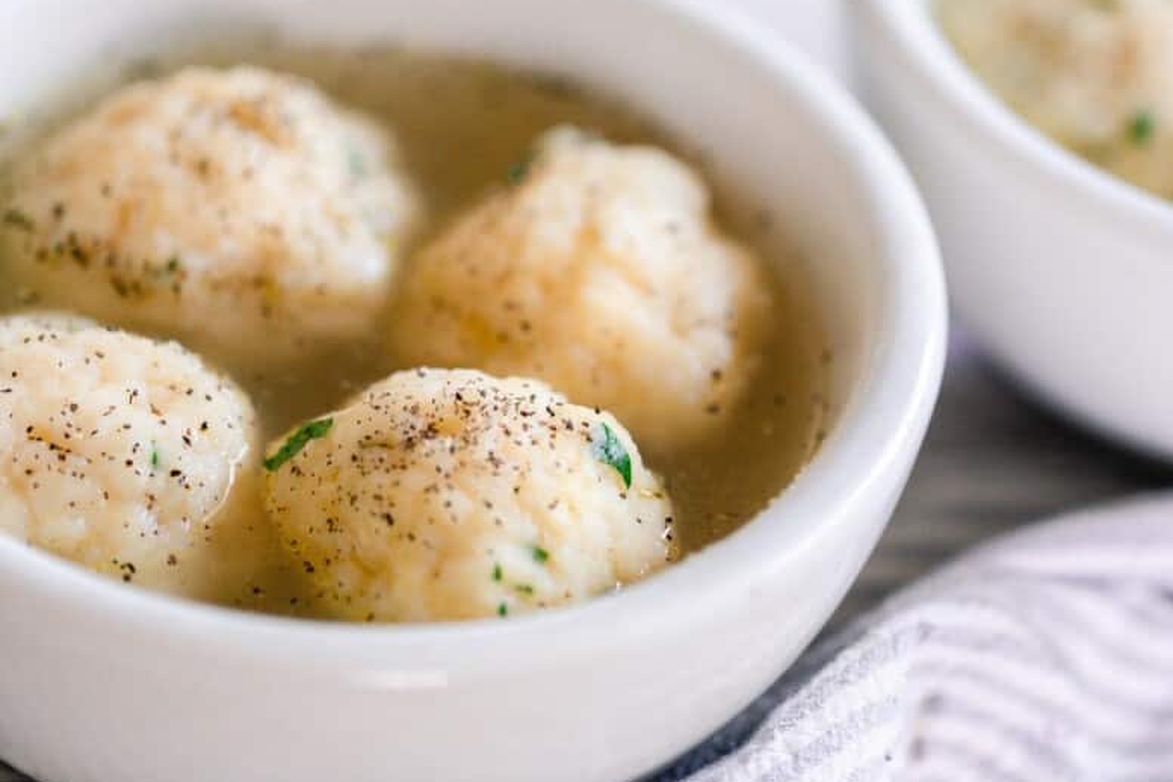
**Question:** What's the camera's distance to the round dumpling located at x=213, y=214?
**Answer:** 12.4 in

